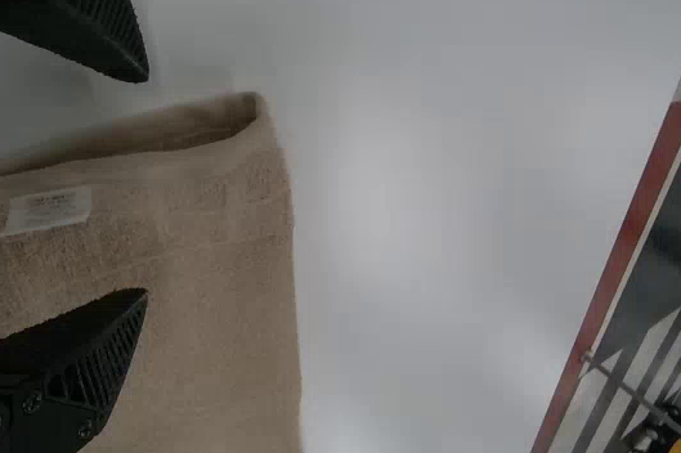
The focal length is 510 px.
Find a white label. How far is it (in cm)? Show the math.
Location: (46, 211)
Opposite edges: (40, 193), (46, 229)
Apparent span = sqrt((46 - 40)^2 + (229 - 193)^2) = 36 px
True span ≈ 1.3 cm
Depth = focal length * true span / apparent span = 510 * 1.3 / 36 = 18.4 cm
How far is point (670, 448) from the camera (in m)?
5.928
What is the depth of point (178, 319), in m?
0.251
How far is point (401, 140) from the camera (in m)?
0.303
